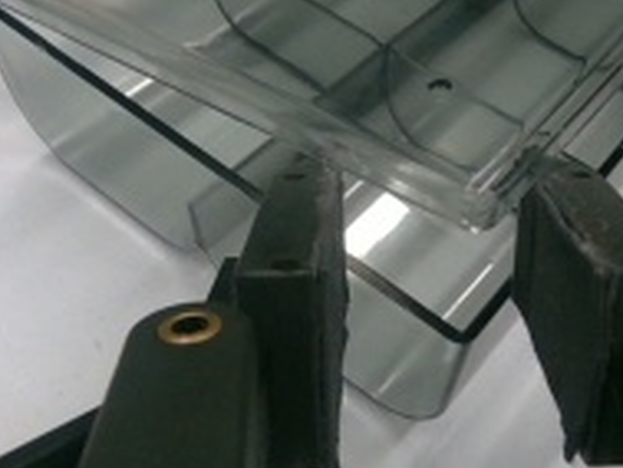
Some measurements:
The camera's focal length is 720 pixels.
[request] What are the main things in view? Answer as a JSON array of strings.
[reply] ["clear plastic container", "gripper fingers", "white surface"]
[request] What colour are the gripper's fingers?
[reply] Black or dark grey
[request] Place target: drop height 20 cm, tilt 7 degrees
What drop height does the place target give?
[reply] 20 cm
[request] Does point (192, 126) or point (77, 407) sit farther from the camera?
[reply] It's point (192, 126).
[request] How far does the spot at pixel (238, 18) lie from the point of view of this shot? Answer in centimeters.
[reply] Roughly 19.9 centimeters from the viewpoint.
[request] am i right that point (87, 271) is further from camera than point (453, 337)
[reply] Yes.
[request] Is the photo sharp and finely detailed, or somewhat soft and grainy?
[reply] Somewhat soft and grainy
